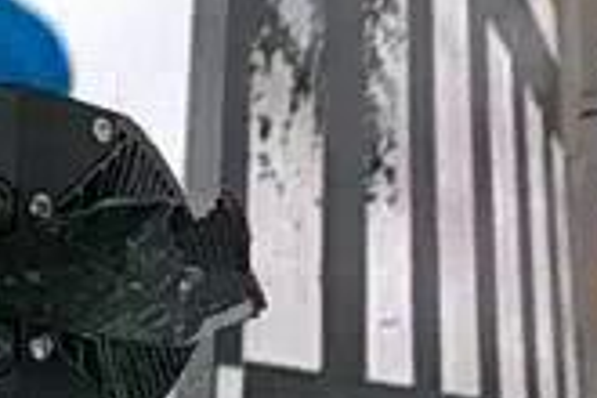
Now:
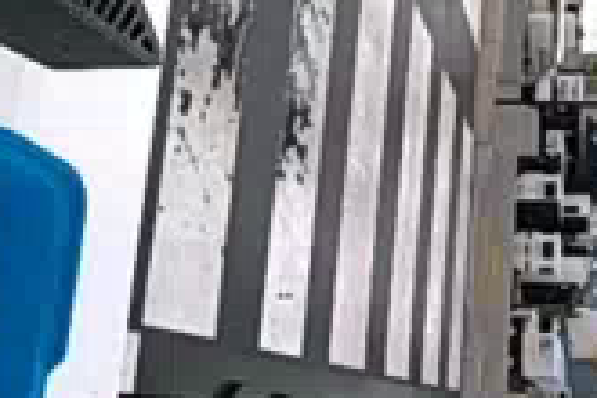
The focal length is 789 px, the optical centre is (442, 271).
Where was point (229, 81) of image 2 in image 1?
[308, 104]
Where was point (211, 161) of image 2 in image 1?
[298, 186]
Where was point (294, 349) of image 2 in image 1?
[405, 378]
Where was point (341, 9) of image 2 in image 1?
[414, 27]
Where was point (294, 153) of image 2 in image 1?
[382, 176]
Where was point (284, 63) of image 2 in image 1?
[361, 84]
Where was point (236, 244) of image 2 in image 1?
[333, 272]
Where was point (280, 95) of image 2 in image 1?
[361, 117]
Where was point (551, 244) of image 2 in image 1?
out of view
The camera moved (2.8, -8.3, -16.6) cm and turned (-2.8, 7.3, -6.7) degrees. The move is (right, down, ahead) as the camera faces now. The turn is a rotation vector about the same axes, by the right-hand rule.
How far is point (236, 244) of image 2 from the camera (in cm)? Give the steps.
In image 1: (333, 272)
Lens distortion: small
Corrected for the turn = (333, 272) rotated by (2.8, -7.3, 6.7) degrees = (231, 214)
Shift in y = 214 - 244 = -30 px
Pixels from centre = 214 - 271 = -57 px
Depth = (focal length * move down - pixels from centre * move ahead) / shift = (789 * (-8.3) - (-57) * (-16.6)) / (-30) = (-6548.7 - 946.2) / (-30) = -7494.9 / (-30) = 249.8 cm
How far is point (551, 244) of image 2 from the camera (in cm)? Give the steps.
In image 1: out of view, so can't triangulate
Depth by eye: about 975.3 cm
